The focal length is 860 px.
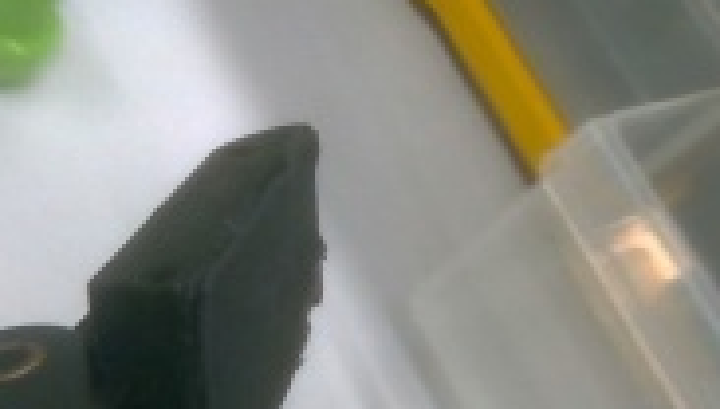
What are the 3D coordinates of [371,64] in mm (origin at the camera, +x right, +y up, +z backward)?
(5, 48, -296)

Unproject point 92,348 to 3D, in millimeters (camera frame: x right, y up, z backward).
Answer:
(-20, -11, -73)

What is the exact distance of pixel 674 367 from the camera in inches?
5.95

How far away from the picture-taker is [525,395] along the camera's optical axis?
0.22 m

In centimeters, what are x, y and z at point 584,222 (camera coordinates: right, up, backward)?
(4.3, -0.4, -16.2)

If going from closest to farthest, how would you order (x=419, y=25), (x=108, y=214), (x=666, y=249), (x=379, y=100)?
(x=666, y=249) → (x=108, y=214) → (x=379, y=100) → (x=419, y=25)

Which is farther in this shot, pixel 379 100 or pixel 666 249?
pixel 379 100

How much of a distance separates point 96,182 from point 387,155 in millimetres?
94

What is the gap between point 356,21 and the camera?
30.4 centimetres

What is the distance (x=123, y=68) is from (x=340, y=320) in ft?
0.29

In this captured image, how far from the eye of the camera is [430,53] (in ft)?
1.05

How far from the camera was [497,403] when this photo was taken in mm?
225

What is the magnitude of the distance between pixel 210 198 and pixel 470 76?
25.2cm

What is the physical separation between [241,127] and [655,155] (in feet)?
0.38

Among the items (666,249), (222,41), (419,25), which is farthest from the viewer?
(419,25)

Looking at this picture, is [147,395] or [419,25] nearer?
[147,395]

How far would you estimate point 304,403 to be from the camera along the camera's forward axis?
0.22m

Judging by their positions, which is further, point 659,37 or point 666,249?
point 659,37

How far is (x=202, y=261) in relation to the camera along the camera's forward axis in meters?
0.07

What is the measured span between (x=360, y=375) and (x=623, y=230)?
0.10 m

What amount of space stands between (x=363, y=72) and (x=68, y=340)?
0.23 m

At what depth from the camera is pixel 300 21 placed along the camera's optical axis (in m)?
0.29

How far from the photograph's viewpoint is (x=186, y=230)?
0.08m
